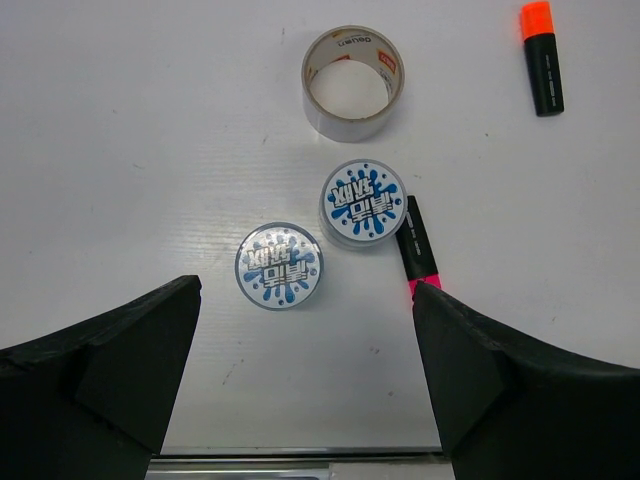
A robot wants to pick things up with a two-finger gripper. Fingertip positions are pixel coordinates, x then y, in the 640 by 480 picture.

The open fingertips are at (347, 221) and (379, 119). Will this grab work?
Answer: No

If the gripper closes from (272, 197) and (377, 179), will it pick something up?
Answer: No

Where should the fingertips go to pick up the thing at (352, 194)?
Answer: [[315, 177], [401, 240]]

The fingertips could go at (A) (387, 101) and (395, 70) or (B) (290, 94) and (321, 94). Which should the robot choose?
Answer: B

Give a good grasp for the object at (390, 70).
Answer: [[376, 97], [408, 104]]

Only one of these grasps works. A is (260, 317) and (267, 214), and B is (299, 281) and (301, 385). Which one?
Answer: A

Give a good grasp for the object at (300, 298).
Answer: [[265, 318], [297, 215]]

